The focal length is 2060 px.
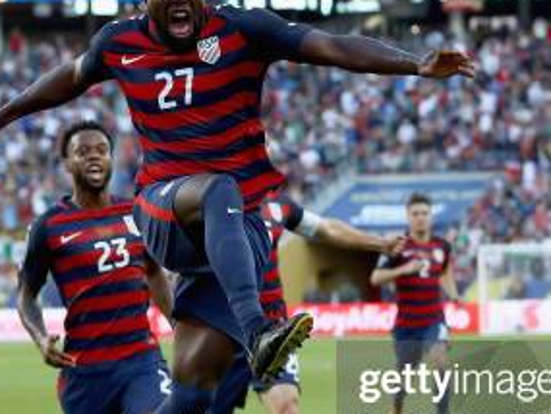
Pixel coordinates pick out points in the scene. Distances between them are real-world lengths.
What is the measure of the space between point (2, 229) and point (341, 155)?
374 inches

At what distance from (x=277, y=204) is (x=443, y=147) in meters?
41.7

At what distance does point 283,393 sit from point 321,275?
3975cm

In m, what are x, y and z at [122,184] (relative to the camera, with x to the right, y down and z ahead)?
(-3.87, -0.56, 52.09)

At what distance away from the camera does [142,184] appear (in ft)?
30.5

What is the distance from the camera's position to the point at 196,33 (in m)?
9.08

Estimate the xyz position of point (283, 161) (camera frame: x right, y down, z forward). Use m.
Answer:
(0.21, -1.21, 54.98)

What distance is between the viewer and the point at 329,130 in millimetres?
56753

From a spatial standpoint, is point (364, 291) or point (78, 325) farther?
point (364, 291)

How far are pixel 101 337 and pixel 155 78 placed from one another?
2753 millimetres

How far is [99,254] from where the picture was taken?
1159cm

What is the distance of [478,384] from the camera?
2166 cm

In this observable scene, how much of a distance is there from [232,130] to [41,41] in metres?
54.9

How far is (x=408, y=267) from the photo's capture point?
64.7ft

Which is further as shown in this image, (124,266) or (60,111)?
(60,111)

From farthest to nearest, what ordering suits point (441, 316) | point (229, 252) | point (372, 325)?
point (372, 325) → point (441, 316) → point (229, 252)

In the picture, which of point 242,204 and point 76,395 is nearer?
point 242,204

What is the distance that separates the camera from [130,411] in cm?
1129

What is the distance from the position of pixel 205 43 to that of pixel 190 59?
10 cm

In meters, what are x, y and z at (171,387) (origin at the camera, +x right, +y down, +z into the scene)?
(-0.53, 0.91, 10.33)

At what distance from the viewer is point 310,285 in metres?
52.7

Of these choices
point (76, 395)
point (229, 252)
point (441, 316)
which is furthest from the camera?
point (441, 316)

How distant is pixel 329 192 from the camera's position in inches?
2177
